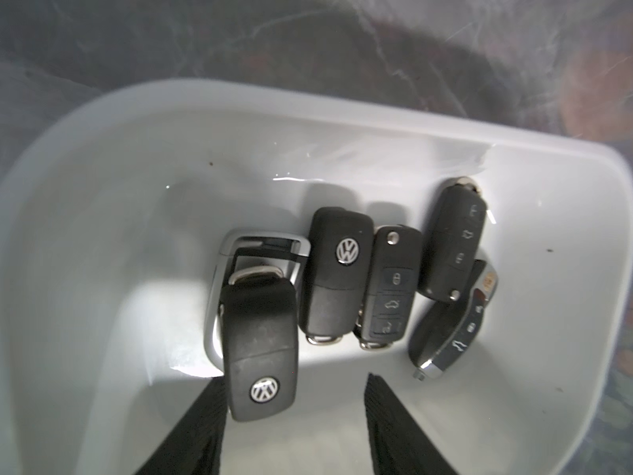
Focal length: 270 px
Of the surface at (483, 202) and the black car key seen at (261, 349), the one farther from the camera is the surface at (483, 202).
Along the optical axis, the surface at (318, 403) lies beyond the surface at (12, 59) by 7.2cm.
